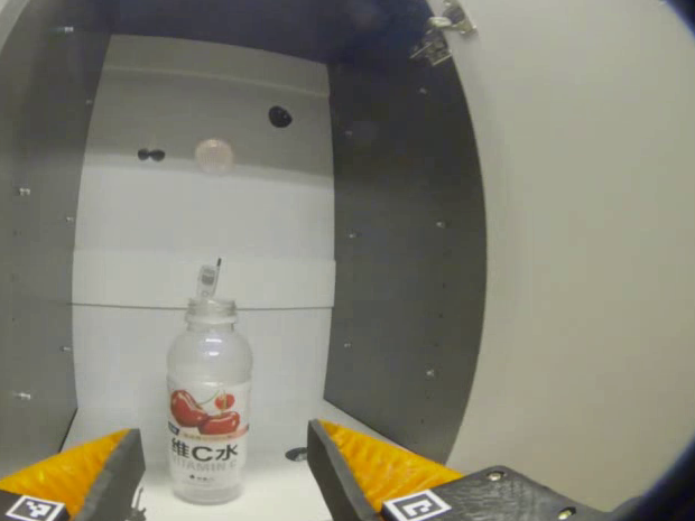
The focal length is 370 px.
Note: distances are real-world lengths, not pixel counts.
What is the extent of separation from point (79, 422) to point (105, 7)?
0.61 meters

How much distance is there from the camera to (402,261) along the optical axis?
40.7cm

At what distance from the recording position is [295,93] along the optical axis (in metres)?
0.53

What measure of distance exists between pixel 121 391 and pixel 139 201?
0.29 m

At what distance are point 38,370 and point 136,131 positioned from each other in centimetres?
35.8

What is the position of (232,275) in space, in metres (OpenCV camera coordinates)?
(-0.151, 0.023, 0.458)

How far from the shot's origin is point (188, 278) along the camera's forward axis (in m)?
0.42

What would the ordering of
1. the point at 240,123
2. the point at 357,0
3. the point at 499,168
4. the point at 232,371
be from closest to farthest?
the point at 232,371 < the point at 499,168 < the point at 357,0 < the point at 240,123

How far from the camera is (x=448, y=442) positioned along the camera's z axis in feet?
1.01

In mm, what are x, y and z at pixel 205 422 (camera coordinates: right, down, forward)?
(-88, 131, 212)

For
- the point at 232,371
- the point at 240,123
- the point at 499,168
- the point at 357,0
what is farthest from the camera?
the point at 240,123

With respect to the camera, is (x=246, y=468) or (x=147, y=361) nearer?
(x=246, y=468)

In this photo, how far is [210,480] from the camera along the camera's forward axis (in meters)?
0.22

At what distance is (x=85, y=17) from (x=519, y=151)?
438mm

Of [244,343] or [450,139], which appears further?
[450,139]

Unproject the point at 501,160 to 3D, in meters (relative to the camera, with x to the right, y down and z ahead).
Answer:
(0.144, -0.093, 0.288)

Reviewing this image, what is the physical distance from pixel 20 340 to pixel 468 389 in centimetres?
37.5

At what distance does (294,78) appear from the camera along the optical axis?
1.725 feet

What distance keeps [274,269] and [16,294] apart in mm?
350

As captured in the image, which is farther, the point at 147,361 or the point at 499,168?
the point at 147,361

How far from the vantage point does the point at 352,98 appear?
49.1 centimetres

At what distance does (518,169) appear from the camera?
0.899 feet

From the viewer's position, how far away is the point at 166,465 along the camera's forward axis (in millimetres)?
272
